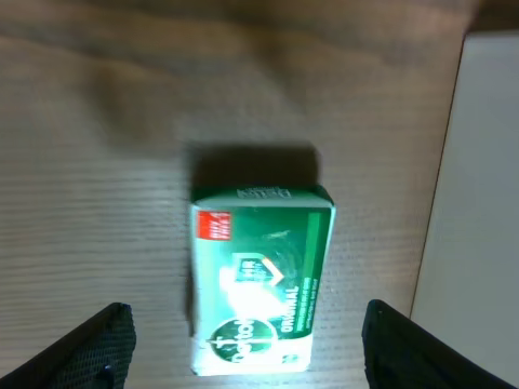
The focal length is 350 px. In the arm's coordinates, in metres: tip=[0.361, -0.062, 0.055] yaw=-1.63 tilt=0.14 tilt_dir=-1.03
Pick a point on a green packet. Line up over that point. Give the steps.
Green packet: at (262, 227)
Going straight down, the gripper lands at: (225, 247)
Offset right in the image ≈ 0.014 m
Offset up in the image ≈ 0.008 m
Image right, in the arm's axes = (cos(yaw), sin(yaw)) = (cos(-1.63), sin(-1.63)) = (-0.059, -0.998)
Image up, in the arm's axes = (-sin(yaw), cos(yaw)) = (0.998, -0.059)
Move = offset right · image right + offset up · image up = 0.014 · (-0.059, -0.998) + 0.008 · (0.998, -0.059) = (0.007, -0.014) m
Goal = tip + move = (0.361, -0.062) + (0.007, -0.014) = (0.368, -0.076) m
Length of the move = √(0.007² + (-0.014)²) = 0.016 m
Lined up already (within 0.02 m)? 0.016 < 0.02, so yes
